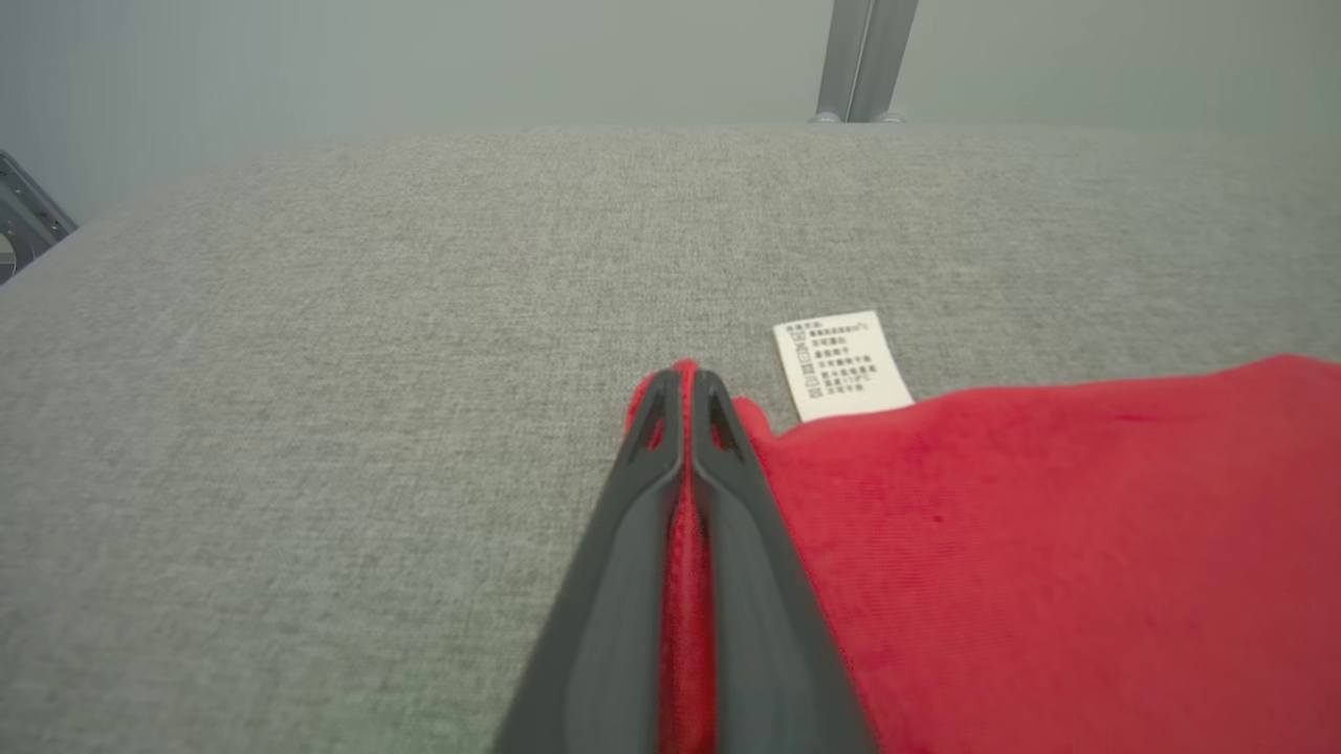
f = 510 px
- range to the white care label at pixel [841, 366]: 0.12 metres
- gripper opening for the white care label at pixel [841, 366]: 0.03 metres
